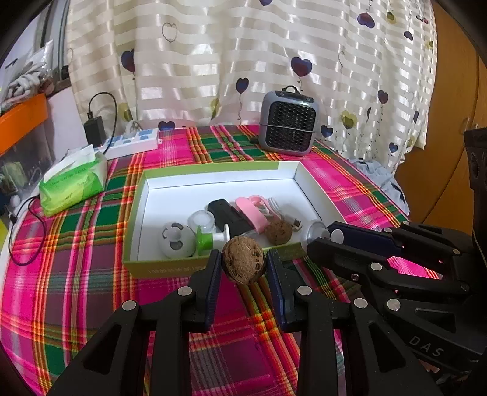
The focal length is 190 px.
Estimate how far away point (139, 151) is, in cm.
34.3
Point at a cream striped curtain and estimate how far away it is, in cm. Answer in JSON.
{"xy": [213, 61], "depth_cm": 35.2}
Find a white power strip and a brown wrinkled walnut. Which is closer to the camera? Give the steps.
White power strip: at (134, 142), depth: about 33.0 cm
Brown wrinkled walnut: at (243, 259), depth: about 10.7 cm
Comparison: 10.7 < 33.0
Closer: brown wrinkled walnut
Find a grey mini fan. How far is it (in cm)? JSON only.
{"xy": [288, 125], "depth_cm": 33.8}
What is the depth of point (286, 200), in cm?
26.7
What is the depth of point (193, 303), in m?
0.073
